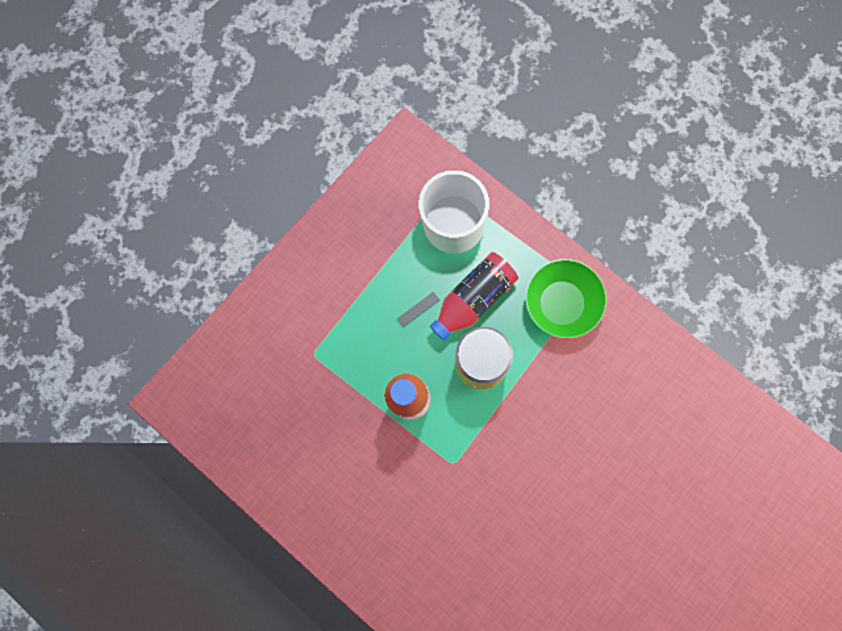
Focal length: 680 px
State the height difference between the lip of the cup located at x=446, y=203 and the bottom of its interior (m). 0.082
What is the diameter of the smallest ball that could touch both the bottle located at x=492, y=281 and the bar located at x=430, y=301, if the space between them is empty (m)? 0.015
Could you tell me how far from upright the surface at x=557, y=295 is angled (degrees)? 90
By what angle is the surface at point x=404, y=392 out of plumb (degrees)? 90
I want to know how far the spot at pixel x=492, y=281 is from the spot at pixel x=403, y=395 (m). 0.224
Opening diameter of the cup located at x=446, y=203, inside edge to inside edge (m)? 0.086
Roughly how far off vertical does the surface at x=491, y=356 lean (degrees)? 90
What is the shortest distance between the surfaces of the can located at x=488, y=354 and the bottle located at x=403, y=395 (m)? 0.048
